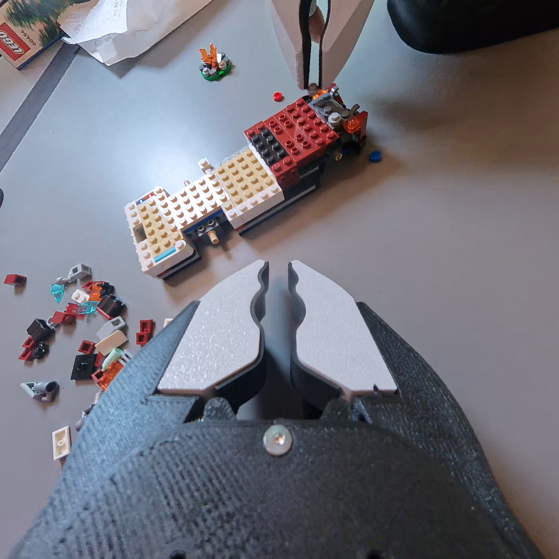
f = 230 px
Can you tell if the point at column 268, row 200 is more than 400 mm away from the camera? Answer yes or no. no
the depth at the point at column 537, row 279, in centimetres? 12.3 cm
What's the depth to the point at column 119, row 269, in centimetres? 18.6 cm
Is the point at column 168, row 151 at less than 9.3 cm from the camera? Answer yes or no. no
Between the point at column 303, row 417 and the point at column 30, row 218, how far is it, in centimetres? 31.0 cm
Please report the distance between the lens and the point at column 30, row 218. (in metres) 0.231 m
